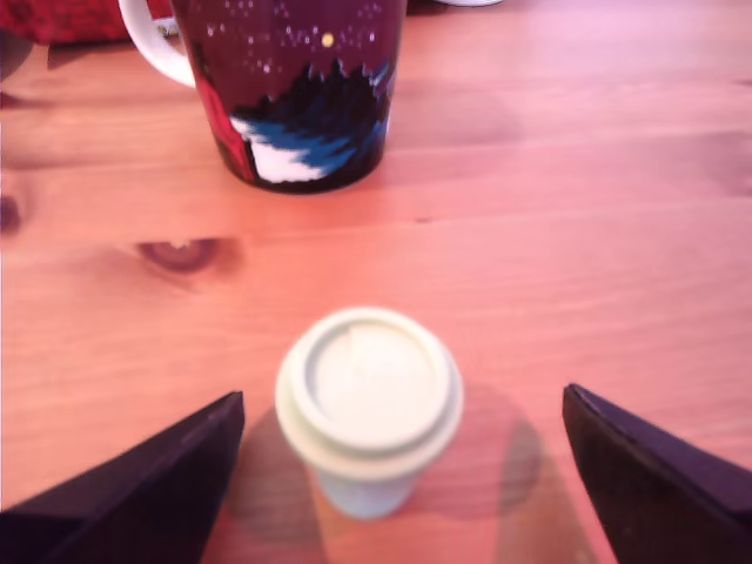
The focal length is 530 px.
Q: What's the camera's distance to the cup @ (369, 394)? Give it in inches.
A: roughly 4 in
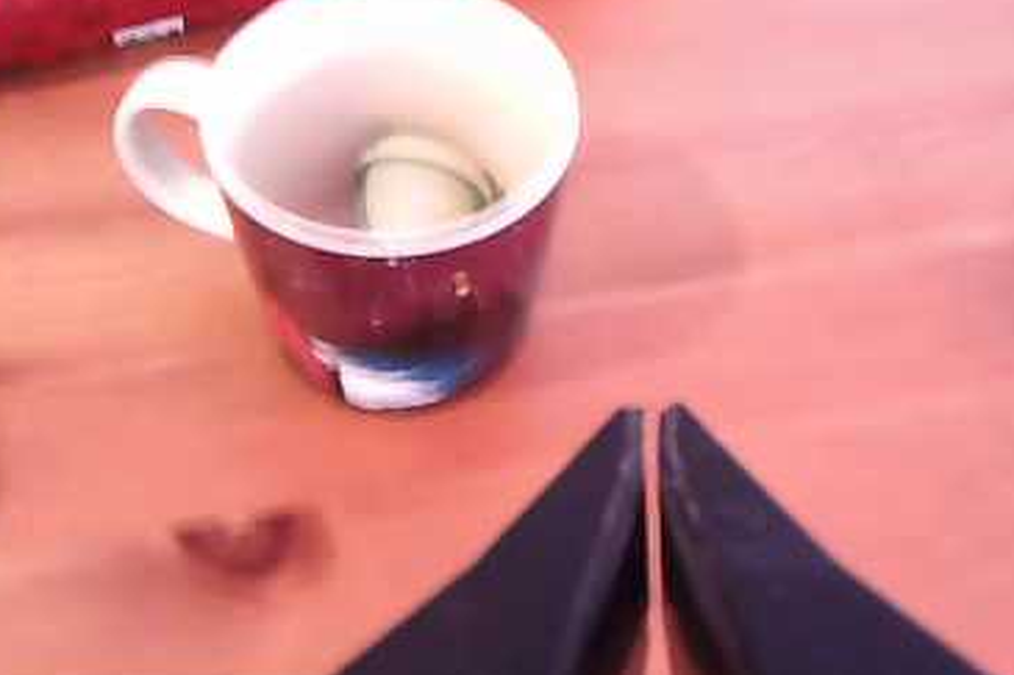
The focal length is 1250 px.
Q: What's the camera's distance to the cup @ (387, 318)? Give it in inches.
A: roughly 11 in
